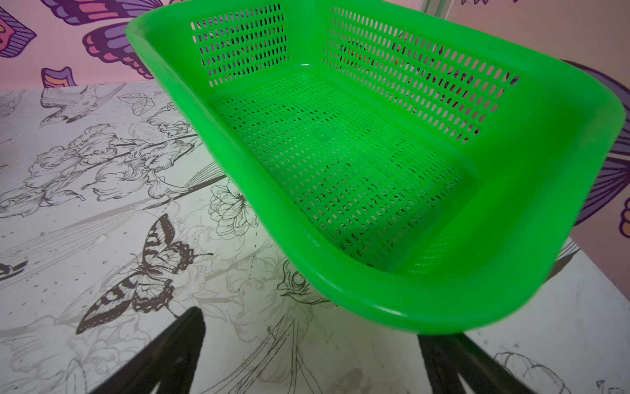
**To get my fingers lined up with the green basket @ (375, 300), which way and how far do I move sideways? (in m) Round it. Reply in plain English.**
0.02 m right, roughly.

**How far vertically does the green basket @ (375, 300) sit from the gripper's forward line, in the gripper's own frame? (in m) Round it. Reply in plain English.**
I'd say 0.03 m up.

